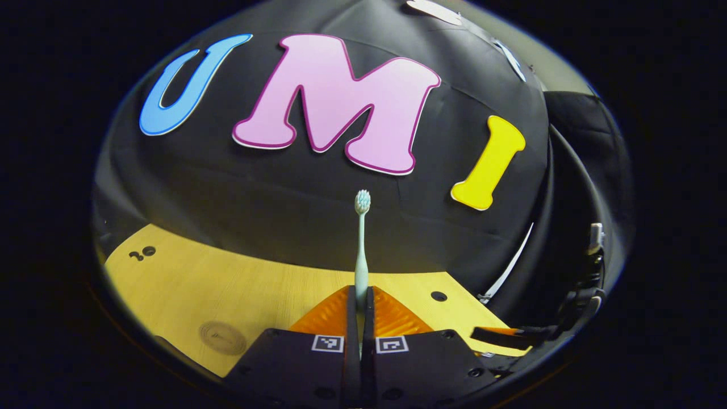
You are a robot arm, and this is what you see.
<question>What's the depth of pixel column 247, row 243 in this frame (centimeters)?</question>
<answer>Roughly 38.5 centimetres</answer>
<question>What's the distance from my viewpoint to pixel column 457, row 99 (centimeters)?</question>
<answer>Roughly 32.0 centimetres</answer>
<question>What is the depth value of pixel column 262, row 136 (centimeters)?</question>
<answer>Roughly 26.6 centimetres</answer>
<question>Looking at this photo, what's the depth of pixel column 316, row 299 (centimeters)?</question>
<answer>Roughly 35.8 centimetres</answer>
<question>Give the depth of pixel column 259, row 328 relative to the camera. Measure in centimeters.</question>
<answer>Roughly 22.0 centimetres</answer>
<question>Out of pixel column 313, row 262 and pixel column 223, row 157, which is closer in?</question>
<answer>Pixel column 223, row 157</answer>
